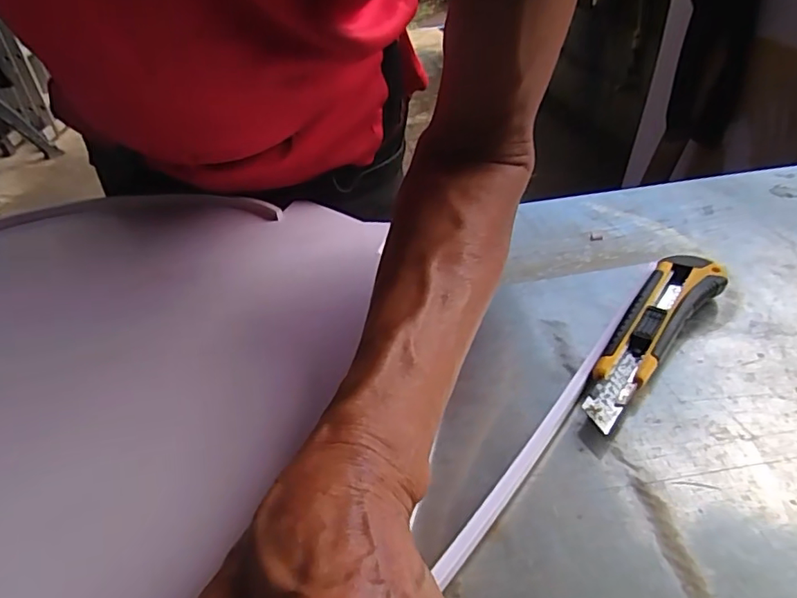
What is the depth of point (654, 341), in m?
0.323
